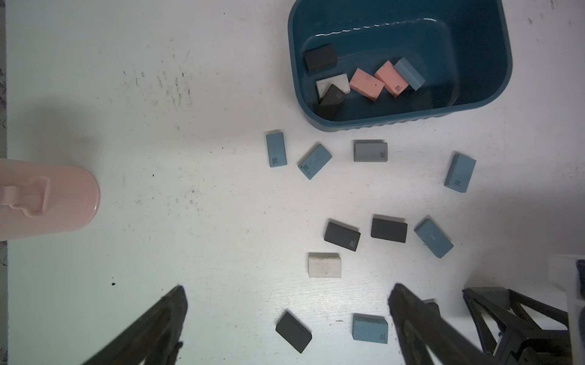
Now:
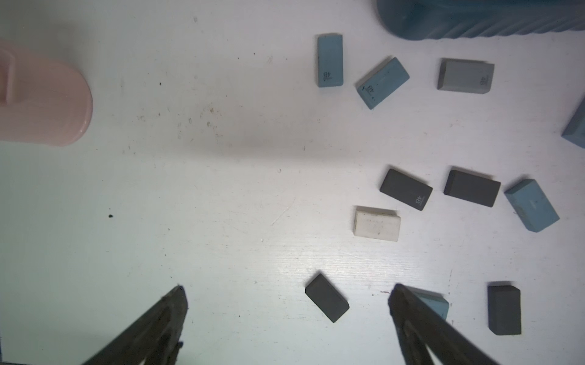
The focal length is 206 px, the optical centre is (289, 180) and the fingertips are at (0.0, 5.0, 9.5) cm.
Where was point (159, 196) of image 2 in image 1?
[153, 262]
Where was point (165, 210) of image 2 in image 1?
[158, 273]
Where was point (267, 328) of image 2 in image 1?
out of view
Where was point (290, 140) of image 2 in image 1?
[253, 207]
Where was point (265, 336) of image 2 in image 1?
out of view
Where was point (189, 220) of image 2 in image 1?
[178, 280]
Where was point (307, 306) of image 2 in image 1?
[279, 342]
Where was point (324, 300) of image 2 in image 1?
[292, 334]
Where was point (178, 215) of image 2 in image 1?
[169, 276]
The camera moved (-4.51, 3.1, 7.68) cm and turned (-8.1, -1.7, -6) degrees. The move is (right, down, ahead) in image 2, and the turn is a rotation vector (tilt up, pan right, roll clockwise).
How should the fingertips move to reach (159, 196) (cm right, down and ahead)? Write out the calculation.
Match in image 1: (153, 262)
Lens distortion: small, but non-square pixels can throw off triangulation
Depth by eye ≈ 23.9 cm
Right of the camera ≈ -15.1 cm
Down from the camera ≈ 1.7 cm
From the fingertips = (right, down, depth) - fingertips = (-15.1, 1.7, 23.9) - (0.0, 5.0, 9.5) = (-15.1, -3.3, 14.4) cm
Between the fingers? no
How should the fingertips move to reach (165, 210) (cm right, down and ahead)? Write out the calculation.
Match in image 1: (158, 273)
Lens distortion: small, but non-square pixels can throw off triangulation
Depth by eye ≈ 24.0 cm
Right of the camera ≈ -14.4 cm
Down from the camera ≈ 3.3 cm
From the fingertips = (right, down, depth) - fingertips = (-14.4, 3.3, 24.0) - (0.0, 5.0, 9.5) = (-14.4, -1.7, 14.5) cm
Between the fingers? no
